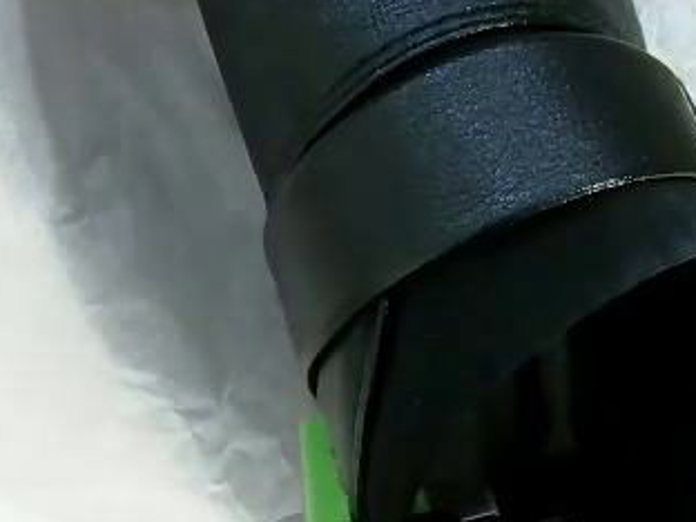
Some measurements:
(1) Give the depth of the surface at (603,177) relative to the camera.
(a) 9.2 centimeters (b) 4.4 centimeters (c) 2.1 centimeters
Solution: a
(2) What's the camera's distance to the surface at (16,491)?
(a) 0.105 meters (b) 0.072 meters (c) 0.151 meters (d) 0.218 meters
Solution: d
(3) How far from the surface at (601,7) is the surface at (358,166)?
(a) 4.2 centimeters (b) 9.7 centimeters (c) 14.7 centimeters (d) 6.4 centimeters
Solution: a
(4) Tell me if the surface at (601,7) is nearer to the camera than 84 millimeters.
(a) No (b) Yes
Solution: a
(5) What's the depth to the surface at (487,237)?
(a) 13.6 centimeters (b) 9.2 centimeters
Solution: b
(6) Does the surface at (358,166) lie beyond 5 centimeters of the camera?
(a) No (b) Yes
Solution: b
